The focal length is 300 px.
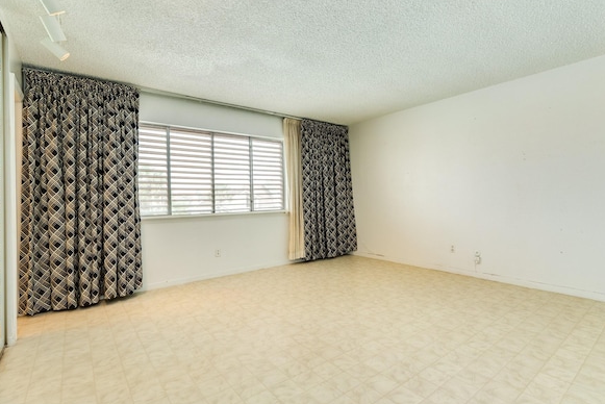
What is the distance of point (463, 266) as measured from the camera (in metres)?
4.00

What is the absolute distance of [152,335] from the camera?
2.44 m

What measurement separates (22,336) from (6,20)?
2.42 meters

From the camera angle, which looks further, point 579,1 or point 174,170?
point 174,170

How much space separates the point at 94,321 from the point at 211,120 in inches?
105

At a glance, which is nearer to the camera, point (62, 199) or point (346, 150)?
point (62, 199)

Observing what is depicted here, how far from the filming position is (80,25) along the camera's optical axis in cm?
228

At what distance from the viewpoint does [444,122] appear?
13.7ft

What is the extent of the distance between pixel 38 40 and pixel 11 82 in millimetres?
479

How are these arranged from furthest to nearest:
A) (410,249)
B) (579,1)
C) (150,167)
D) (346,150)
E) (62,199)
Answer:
1. (346,150)
2. (410,249)
3. (150,167)
4. (62,199)
5. (579,1)

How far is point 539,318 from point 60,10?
4.13m

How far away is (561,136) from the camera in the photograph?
123 inches

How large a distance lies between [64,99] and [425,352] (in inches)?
159

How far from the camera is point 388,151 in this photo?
491 centimetres

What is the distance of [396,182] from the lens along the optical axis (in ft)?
15.8

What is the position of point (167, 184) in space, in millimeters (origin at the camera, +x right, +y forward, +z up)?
(-1706, 3818, 219)

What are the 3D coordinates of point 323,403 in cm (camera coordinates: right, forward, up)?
(11, 157, -104)

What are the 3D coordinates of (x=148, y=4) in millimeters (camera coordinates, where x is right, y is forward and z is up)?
(-1052, 2046, 1349)

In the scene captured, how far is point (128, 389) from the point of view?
175 cm

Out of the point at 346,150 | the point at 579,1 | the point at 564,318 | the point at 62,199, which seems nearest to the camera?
the point at 579,1

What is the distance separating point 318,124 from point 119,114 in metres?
2.91

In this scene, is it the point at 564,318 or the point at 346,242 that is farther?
the point at 346,242

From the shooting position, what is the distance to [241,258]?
14.5 ft
